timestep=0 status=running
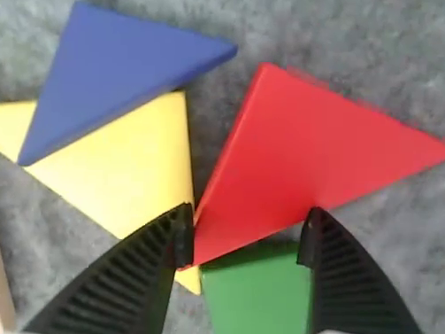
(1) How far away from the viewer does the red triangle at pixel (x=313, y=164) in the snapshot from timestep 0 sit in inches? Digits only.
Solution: 4.8
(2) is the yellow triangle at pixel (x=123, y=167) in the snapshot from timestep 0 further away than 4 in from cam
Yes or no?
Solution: Yes.
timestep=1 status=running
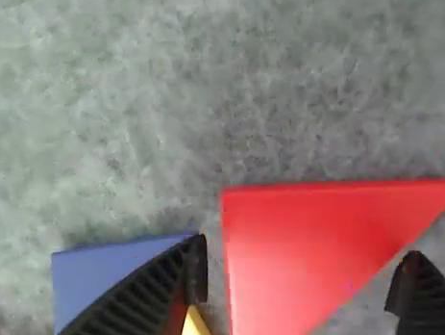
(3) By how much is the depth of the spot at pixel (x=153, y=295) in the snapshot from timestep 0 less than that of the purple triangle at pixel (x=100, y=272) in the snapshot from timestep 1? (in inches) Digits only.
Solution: 1.9
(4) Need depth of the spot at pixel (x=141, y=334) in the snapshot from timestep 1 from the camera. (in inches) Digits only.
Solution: 3.5
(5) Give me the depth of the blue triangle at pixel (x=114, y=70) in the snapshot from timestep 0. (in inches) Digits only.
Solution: 4.4
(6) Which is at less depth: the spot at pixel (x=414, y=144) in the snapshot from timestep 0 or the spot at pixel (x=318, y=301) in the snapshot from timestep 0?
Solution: spot at pixel (x=318, y=301) in the snapshot from timestep 0
